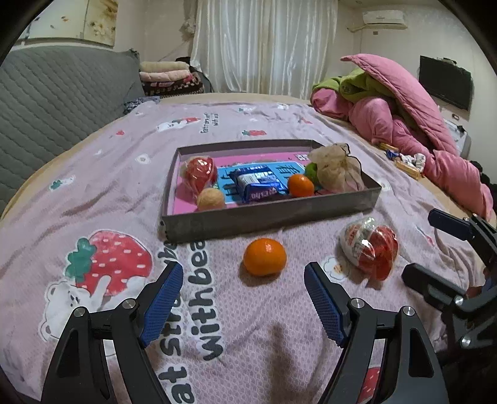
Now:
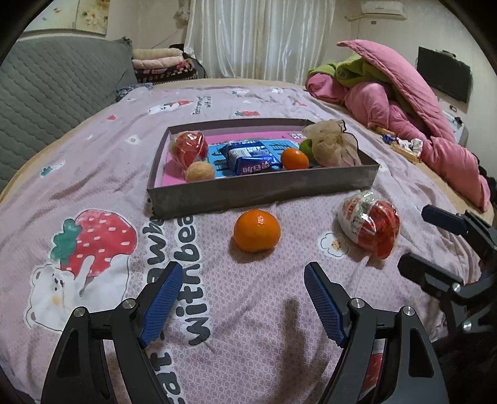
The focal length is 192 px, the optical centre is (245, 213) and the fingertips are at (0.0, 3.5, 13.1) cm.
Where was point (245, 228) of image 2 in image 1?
[254, 256]
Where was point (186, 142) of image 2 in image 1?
[197, 168]
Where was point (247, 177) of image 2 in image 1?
[255, 206]
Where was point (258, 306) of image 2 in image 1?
[266, 326]
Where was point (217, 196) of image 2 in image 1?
[227, 222]
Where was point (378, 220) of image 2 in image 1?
[378, 246]
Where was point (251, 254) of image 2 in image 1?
[259, 278]
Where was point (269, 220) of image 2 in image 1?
[276, 248]
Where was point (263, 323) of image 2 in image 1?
[270, 341]
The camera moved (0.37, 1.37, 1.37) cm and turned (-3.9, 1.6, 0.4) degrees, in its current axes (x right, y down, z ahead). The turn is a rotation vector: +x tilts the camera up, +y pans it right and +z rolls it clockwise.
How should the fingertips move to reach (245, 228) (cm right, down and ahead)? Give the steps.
Same point in image 1: (254, 256)
Lens distortion: too large to triangulate
Depth by eye ~ 15.3 cm
Right of the camera = (x - centre x) * depth / focal length = (245 - 245) * 15.3 / 192 = 0.0 cm
Down from the camera = (y - centre y) * depth / focal length = (228 - 213) * 15.3 / 192 = 1.2 cm
Offset = (right, down, depth) - fingertips = (0.0, 1.2, 15.3) - (0.0, 3.5, 13.1) = (0.0, -2.3, 2.2) cm
Would the fingertips close on that exact spot? no
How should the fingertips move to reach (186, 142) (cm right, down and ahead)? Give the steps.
Same point in image 1: (197, 168)
Lens distortion: too large to triangulate
Depth by eye ~ 21.7 cm
Right of the camera ~ -7.3 cm
Down from the camera ~ -8.6 cm
Offset = (right, down, depth) - fingertips = (-7.3, -8.6, 21.7) - (0.0, 3.5, 13.1) = (-7.3, -12.1, 8.6) cm
Would the fingertips close on that exact spot? no
